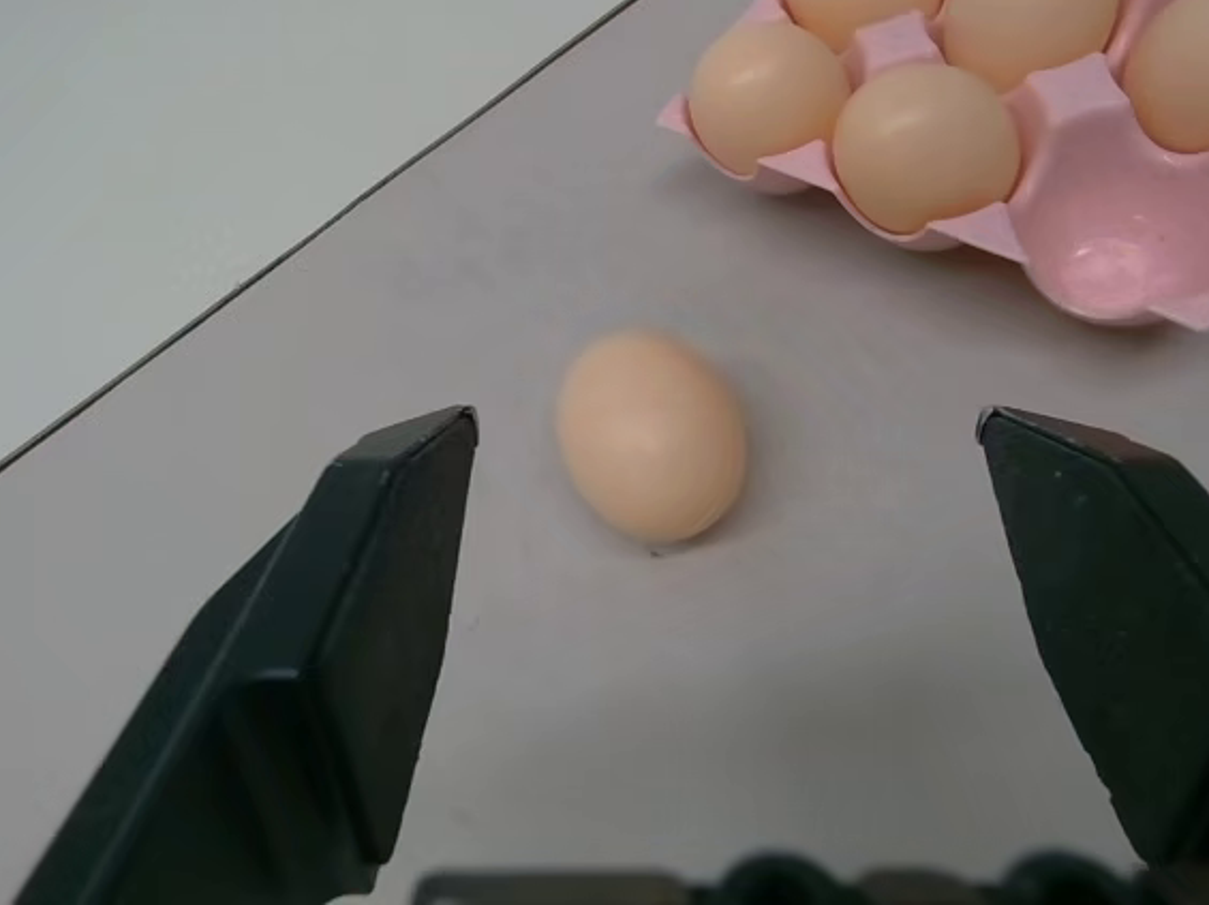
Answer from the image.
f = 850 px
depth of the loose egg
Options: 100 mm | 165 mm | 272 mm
165 mm
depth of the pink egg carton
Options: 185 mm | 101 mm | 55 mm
185 mm
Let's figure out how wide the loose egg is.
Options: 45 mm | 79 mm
45 mm
